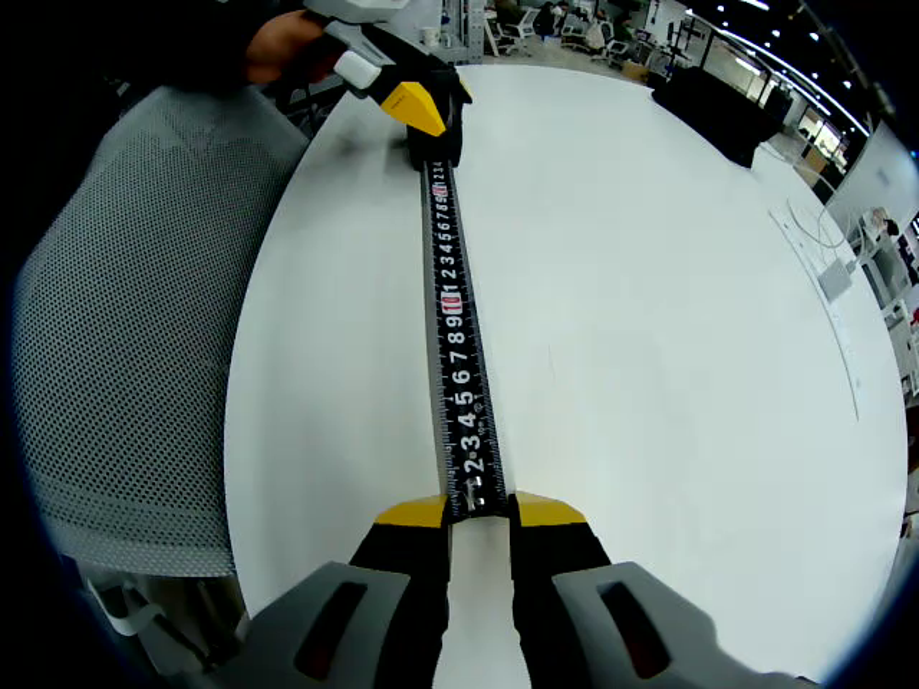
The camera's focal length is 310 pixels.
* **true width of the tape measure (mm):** 25
